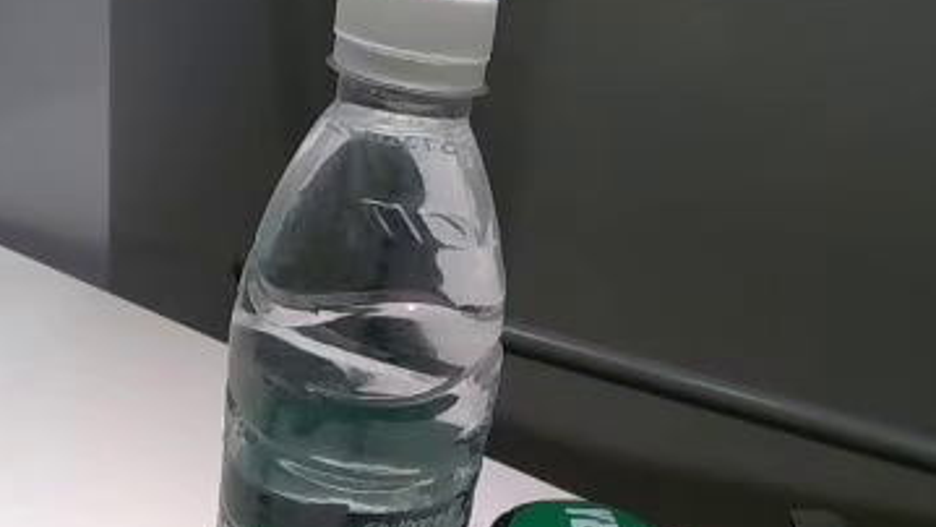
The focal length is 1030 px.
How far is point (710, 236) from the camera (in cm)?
87.4
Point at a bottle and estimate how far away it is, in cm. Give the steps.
Position in the image: (368, 319)
Edges: (230, 344), (494, 392)
Size in pixels = √((494 - 230)² + (392 - 344)²) = 268 px
Real size ≈ 5.5 cm
Depth = focal length · real size / size in pixels = 1030 · 5.5 / 268 = 21.1 cm
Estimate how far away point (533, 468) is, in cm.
103.7
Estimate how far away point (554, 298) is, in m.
0.946
